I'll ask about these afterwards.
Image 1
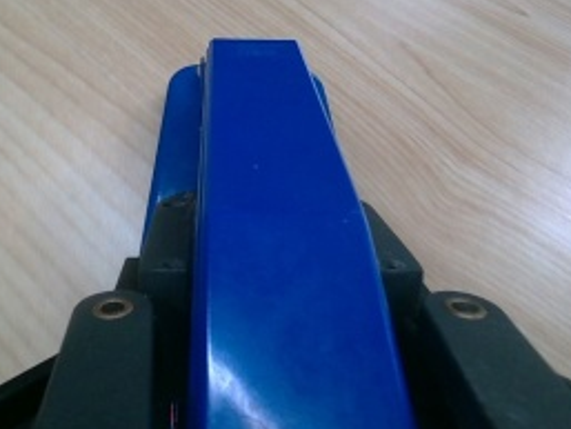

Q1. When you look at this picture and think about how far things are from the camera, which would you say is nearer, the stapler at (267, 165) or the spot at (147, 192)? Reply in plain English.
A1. Comparing the stapler at (267, 165) with the spot at (147, 192), the nearer to the camera is the stapler at (267, 165).

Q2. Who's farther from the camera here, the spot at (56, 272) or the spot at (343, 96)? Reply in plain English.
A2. Given the spot at (56, 272) and the spot at (343, 96), the farther one from the lens is the spot at (343, 96).

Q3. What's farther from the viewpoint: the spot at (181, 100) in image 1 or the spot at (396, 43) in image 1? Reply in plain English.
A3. Of the spot at (181, 100) in image 1 and the spot at (396, 43) in image 1, the more remote from the camera is the spot at (396, 43) in image 1.

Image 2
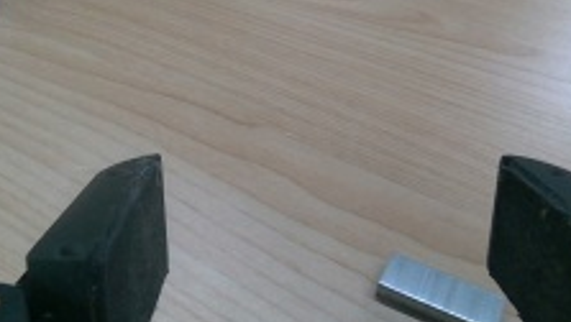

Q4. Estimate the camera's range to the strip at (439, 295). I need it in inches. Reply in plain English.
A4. In this image, the depth of the strip at (439, 295) is roughly 6.5 inches.

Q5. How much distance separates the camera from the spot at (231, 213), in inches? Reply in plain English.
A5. Relative to the camera, the spot at (231, 213) sits at a depth of 7.6 inches.

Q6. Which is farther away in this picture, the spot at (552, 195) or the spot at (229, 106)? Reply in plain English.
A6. As for the spot at (552, 195) and the spot at (229, 106), the farther away is the spot at (229, 106).

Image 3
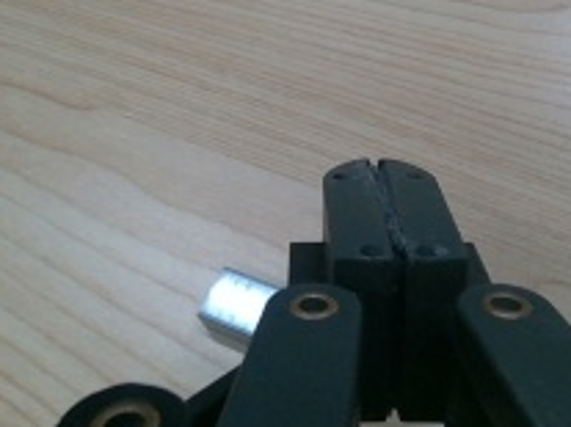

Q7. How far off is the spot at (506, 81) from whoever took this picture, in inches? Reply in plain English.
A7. The distance between the camera and the spot at (506, 81) comes out to 6.3 inches.

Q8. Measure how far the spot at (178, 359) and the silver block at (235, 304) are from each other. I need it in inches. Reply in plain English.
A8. In the real scene, the spot at (178, 359) and the silver block at (235, 304) are separated by 0.7 inches, point to point.

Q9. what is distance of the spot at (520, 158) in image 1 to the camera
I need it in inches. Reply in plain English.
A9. Relative to the camera, the spot at (520, 158) in image 1 sits at a depth of 6.6 inches.

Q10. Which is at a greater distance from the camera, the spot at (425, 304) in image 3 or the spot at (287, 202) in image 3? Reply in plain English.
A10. Of the spot at (425, 304) in image 3 and the spot at (287, 202) in image 3, the one farther from the camera is the spot at (287, 202) in image 3.

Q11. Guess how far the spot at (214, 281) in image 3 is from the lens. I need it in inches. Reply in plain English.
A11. In camera coordinates, the spot at (214, 281) in image 3 has a depth of 5.6 inches.

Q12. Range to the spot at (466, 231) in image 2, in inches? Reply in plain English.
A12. Measured from the camera, the spot at (466, 231) in image 2 is 7.4 inches away.

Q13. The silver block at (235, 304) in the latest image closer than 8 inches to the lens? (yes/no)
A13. yes

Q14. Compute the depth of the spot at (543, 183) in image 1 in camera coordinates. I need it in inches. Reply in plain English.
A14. From the lens, the spot at (543, 183) in image 1 is about 6.4 inches away.

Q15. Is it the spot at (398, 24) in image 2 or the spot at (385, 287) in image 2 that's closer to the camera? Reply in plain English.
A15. Measured from the camera, the closer of the spot at (398, 24) in image 2 and the spot at (385, 287) in image 2 is the spot at (385, 287) in image 2.

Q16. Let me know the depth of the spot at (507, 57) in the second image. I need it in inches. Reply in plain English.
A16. The spot at (507, 57) in the second image has a depth from the camera of 9.4 inches.

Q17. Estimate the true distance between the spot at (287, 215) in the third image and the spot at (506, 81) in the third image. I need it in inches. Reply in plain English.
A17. Between the spot at (287, 215) in the third image and the spot at (506, 81) in the third image, the distance is 2.8 inches.

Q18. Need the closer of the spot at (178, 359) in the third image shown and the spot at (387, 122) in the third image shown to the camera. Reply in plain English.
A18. Weighing the spot at (178, 359) in the third image shown against the spot at (387, 122) in the third image shown for camera distance, the nearer is the spot at (178, 359) in the third image shown.

